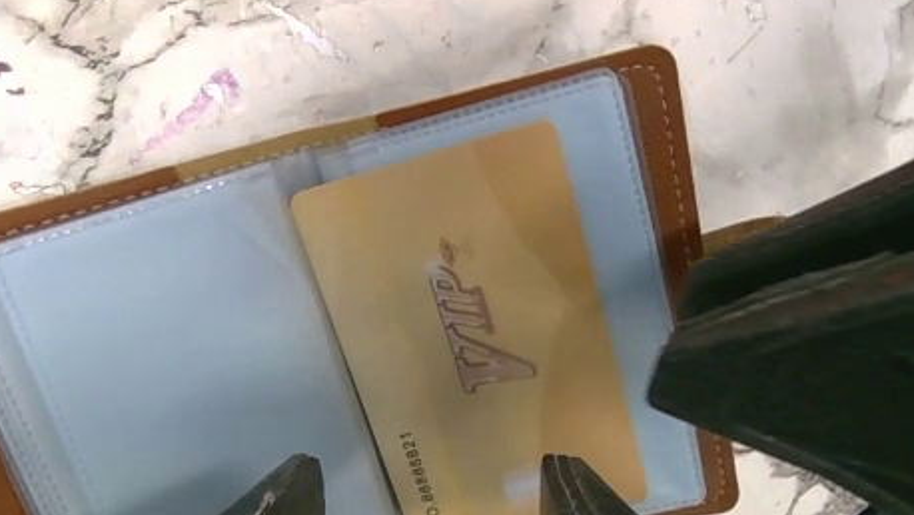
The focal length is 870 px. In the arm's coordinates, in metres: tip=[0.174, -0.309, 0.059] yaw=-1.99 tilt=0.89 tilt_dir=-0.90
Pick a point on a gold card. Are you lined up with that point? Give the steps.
Gold card: pixel (442, 236)
Going straight down, the gripper lands at: (357, 440)
Error right in the image ≈ 0.013 m
Error up in the image ≈ 0.041 m
Image right, in the arm's axes = (cos(yaw), sin(yaw)) = (cos(-1.99), sin(-1.99)) = (-0.407, -0.913)
Image up, in the arm's axes = (-sin(yaw), cos(yaw)) = (0.913, -0.407)
Move = error right * image right + error up * image up = 0.013 * (-0.407, -0.913) + 0.041 * (0.913, -0.407) = (0.032, -0.029) m
New position = tip + move = (0.174, -0.309) + (0.032, -0.029) = (0.206, -0.338) m
Length of the move = sqrt(0.032^2 + (-0.029)^2) = 0.043 m
Lined up (within 0.02 m)? 0.043 >= 0.02, so no
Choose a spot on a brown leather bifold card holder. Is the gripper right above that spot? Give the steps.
Brown leather bifold card holder: pixel (112, 360)
Going straight down, the gripper lands at: (357, 440)
Error right in the image ≈ -0.047 m
Error up in the image ≈ 0.019 m
Image right, in the arm's axes = (cos(yaw), sin(yaw)) = (cos(-1.99), sin(-1.99)) = (-0.407, -0.913)
Image up, in the arm's axes = (-sin(yaw), cos(yaw)) = (0.913, -0.407)
Move = error right * image right + error up * image up = -0.047 * (-0.407, -0.913) + 0.019 * (0.913, -0.407) = (0.036, 0.035) m
New position = tip + move = (0.174, -0.309) + (0.036, 0.035) = (0.210, -0.274) m
Length of the move = sqrt(0.036^2 + 0.035^2) = 0.050 m
Lined up (within 0.02 m)? 0.050 >= 0.02, so no
